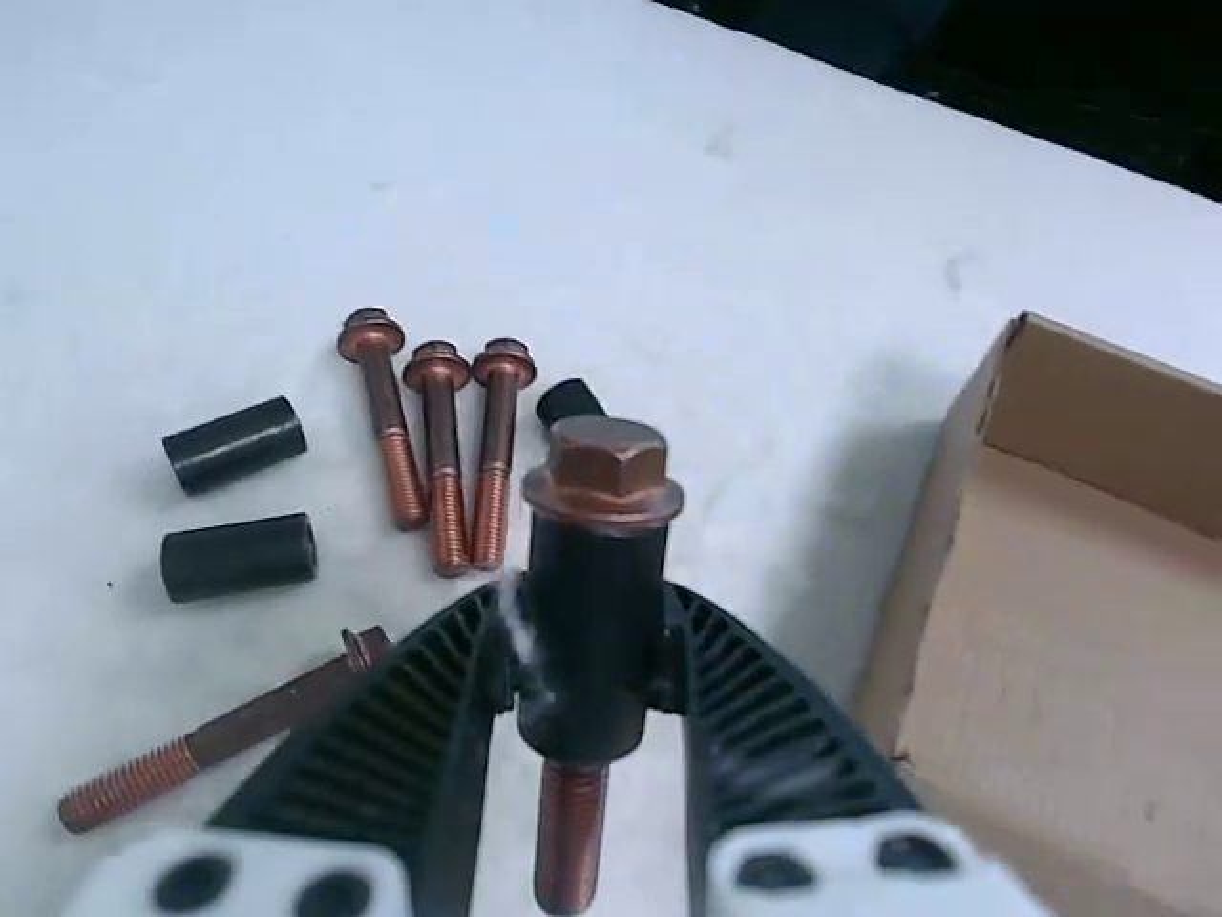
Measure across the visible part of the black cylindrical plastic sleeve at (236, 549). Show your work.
True span ≈ 1.7 cm
Opposite edges: (232, 524), (243, 590)
Span in the image = √((243 − 232)² + (590 − 524)²) = 67 px
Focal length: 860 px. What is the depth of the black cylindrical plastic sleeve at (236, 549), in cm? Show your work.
Distance from the camera = focal length × true span ÷ span in the image = 860 × 1.7 ÷ 67 = 21.8 cm
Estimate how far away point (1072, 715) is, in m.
0.239
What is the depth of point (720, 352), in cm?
30.7
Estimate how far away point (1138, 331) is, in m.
0.346
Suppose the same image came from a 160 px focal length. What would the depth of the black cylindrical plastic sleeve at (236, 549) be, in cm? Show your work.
Distance from the camera = focal length × true span ÷ span in the image = 160 × 1.7 ÷ 67 = 4.1 cm
